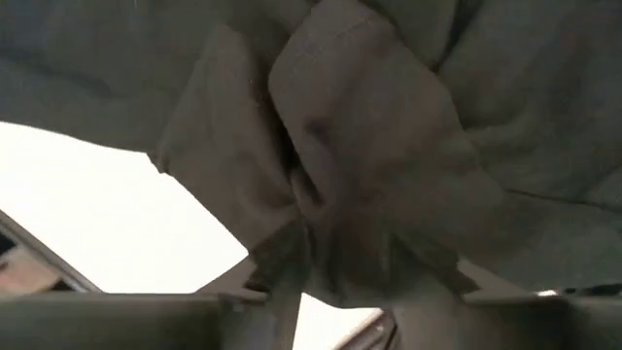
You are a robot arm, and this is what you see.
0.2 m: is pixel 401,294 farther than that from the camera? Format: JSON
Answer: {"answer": false}
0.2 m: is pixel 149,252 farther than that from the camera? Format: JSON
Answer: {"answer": true}
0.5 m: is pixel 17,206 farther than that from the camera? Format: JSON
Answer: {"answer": false}
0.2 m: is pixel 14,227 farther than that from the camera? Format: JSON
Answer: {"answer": true}
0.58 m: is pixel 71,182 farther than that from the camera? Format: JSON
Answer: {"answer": false}
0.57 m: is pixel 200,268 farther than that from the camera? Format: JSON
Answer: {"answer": false}
